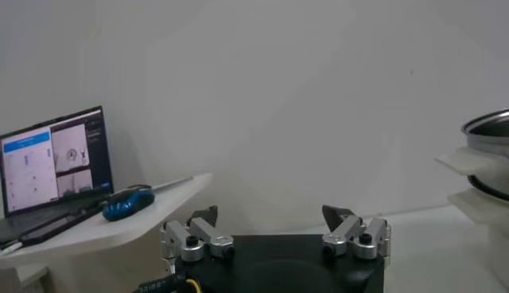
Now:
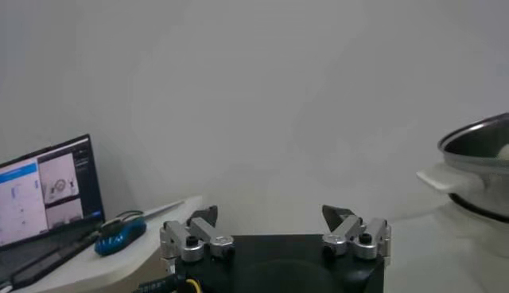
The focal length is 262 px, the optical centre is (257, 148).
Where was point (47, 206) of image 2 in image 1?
[58, 175]
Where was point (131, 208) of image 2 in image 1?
[140, 182]
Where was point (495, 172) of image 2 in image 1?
out of view
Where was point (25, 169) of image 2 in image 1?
[38, 138]
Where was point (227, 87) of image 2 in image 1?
[242, 66]
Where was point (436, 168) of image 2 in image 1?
[458, 151]
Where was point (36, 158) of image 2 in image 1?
[49, 127]
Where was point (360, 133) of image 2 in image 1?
[376, 119]
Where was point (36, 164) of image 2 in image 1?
[49, 133]
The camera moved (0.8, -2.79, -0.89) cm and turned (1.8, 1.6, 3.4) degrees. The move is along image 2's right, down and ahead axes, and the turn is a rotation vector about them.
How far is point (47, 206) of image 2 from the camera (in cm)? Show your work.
Match in image 1: (58, 175)
Lens distortion: small
Without the rotation = (58, 175) rotated by (-1.8, -1.6, -3.4) degrees = (48, 196)
Disparity in y = 196 - 206 = -10 px
Pixels from centre = 196 - 148 = 48 px
Depth = (focal length * move down - pixels from centre * move ahead) / disparity = (262 * (-2.79) - 48 * (-0.89)) / (-10) = (-730.98 - (-42.72)) / (-10) = -688.26 / (-10) = 68.8 cm
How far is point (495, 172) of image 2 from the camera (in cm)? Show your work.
Match in image 1: out of view, so can't triangulate
Depth by eye ≈ 27.5 cm
